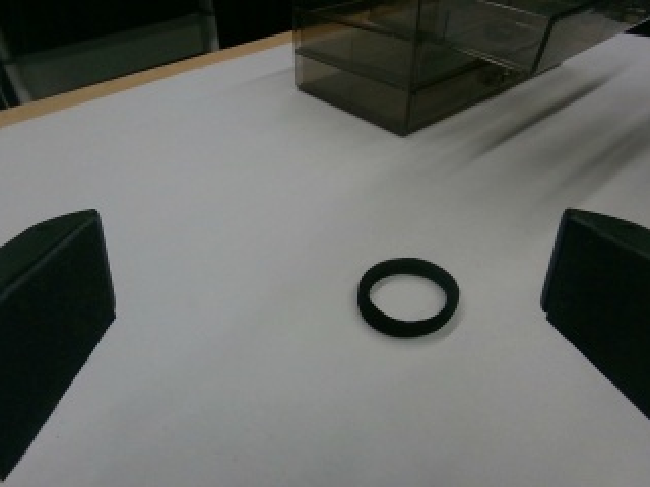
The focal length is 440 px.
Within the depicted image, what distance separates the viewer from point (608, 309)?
0.08 meters

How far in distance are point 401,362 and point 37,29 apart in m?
1.70

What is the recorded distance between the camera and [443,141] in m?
0.34

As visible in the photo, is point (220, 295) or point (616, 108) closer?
point (220, 295)

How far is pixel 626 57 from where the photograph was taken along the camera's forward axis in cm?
48.3

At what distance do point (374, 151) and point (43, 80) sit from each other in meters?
1.57

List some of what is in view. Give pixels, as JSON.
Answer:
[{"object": "ring", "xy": [409, 297]}]

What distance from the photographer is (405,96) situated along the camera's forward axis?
1.071ft

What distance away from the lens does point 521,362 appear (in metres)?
0.19

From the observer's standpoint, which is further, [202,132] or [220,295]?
[202,132]

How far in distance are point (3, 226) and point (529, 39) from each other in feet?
1.07

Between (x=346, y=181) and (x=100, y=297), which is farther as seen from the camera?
(x=346, y=181)

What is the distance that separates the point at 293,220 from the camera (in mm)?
264

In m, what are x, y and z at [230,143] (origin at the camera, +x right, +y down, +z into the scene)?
(-0.074, -0.078, 0.340)

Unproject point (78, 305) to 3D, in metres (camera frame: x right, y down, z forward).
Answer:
(-0.042, 0.011, 0.072)

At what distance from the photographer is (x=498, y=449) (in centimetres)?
16.0

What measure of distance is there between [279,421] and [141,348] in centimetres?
7.2

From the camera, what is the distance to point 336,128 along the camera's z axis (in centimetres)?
35.7
